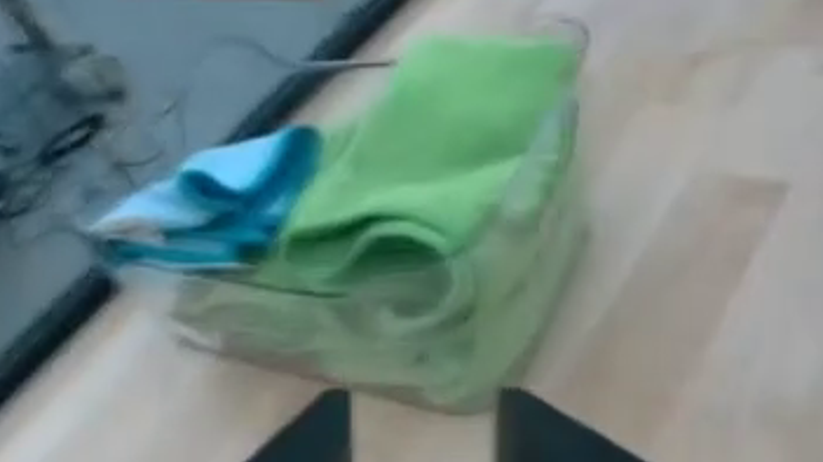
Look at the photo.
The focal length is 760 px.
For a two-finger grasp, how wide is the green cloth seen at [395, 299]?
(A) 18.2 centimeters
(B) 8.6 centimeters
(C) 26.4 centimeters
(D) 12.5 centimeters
A
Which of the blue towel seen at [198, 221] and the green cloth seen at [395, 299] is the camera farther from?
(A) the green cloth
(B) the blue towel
B
